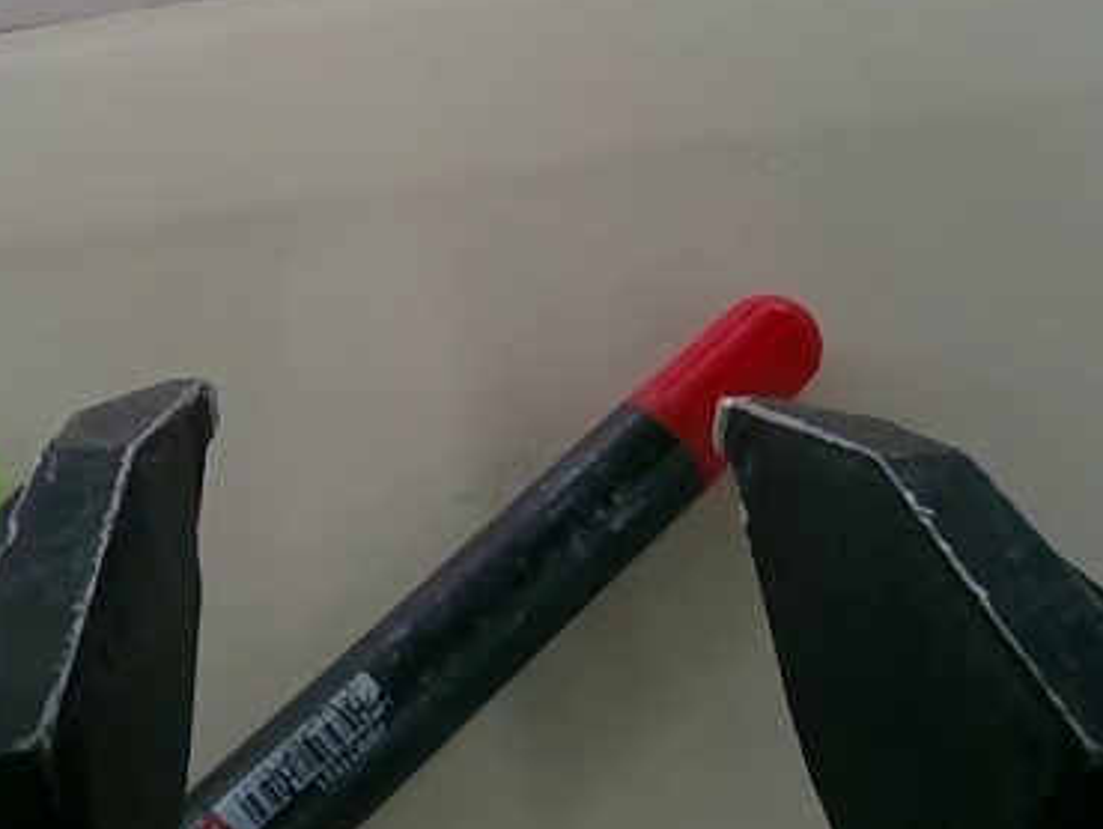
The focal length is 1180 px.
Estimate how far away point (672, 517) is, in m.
0.167
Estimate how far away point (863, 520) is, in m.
0.078
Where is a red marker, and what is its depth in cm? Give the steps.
Location: (484, 630)
Edges: (447, 557), (538, 652)
Span in the image = √((538 − 447)² + (652 − 557)²) = 132 px
Real span ≈ 1.8 cm
Depth = focal length × real span ÷ span in the image = 1180 × 1.8 ÷ 132 = 16.1 cm
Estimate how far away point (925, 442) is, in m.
0.080
